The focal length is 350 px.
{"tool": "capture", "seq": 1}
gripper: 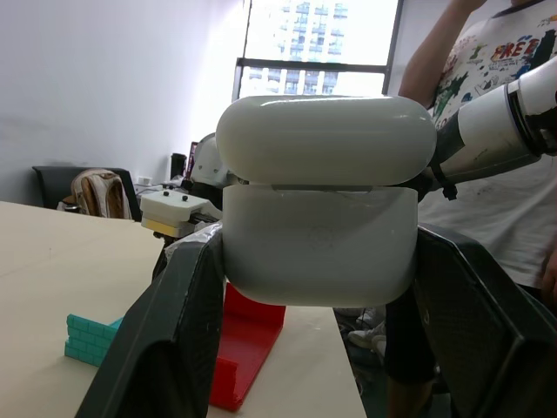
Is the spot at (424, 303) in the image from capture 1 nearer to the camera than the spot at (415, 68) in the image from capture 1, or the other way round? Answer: the spot at (424, 303) in the image from capture 1
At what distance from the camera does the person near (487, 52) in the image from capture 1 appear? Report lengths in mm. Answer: 709 millimeters
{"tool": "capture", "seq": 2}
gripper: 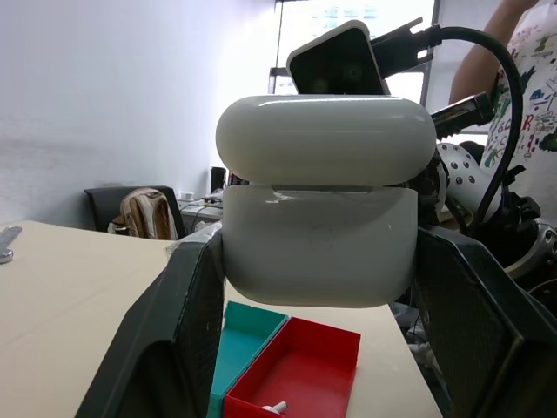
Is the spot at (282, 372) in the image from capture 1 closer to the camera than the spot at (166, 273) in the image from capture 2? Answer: nope
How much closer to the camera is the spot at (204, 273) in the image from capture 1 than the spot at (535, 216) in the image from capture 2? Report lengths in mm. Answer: 206 millimeters
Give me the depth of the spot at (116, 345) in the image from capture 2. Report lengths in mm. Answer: 61 millimeters
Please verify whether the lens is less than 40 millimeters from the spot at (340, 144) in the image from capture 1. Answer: nope
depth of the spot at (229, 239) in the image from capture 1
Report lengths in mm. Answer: 93 millimeters
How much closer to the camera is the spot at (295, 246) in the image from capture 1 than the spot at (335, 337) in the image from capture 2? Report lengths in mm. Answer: 282 millimeters
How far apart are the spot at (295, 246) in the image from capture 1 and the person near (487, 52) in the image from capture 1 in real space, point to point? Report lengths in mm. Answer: 831 millimeters
